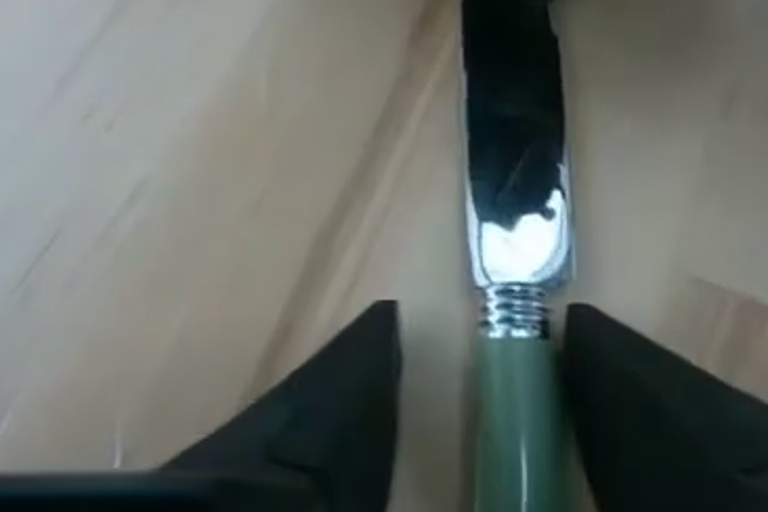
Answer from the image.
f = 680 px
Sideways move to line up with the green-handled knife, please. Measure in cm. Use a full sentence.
The left/right displacement of the green-handled knife relative to the tool tip is 0.3 centimetres right.
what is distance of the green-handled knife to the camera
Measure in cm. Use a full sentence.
The distance from the camera to the green-handled knife is 9.1 centimetres.
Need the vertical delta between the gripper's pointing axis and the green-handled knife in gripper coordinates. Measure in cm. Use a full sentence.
In the gripper frame, the green-handled knife's up/down displacement from the approach line is 2.1 centimetres up.
